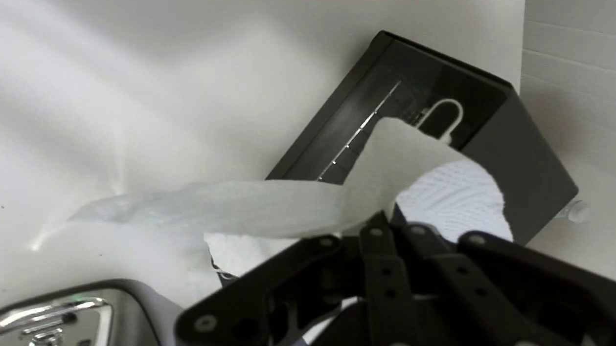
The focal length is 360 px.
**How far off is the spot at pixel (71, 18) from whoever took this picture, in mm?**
328 mm

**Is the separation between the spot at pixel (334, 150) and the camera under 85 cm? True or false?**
true

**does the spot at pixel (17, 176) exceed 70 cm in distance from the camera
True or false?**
false

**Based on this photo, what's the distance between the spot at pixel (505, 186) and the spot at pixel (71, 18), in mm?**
434 mm

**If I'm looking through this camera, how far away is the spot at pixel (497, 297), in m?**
0.086 m

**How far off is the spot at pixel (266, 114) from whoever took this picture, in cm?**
44.1 cm

